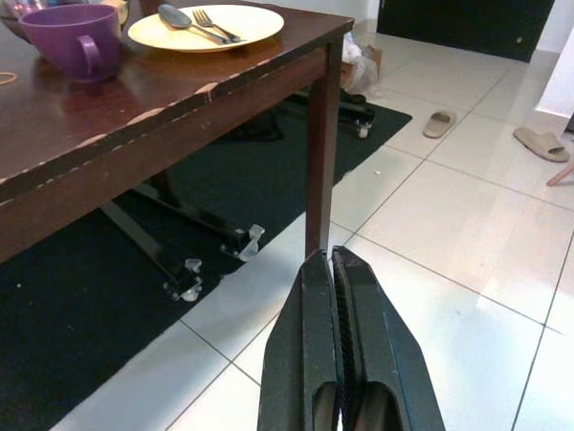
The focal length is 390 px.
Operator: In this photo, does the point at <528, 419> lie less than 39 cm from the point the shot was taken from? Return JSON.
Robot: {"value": false}
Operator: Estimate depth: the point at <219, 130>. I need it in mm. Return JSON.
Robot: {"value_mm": 471}
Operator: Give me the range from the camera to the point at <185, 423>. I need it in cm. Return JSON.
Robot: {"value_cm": 79.1}
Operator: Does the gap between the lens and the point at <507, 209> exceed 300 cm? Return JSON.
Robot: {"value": false}
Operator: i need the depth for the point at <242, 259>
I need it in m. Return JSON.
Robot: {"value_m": 1.084}
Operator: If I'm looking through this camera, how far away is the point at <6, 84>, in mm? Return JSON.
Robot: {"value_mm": 421}
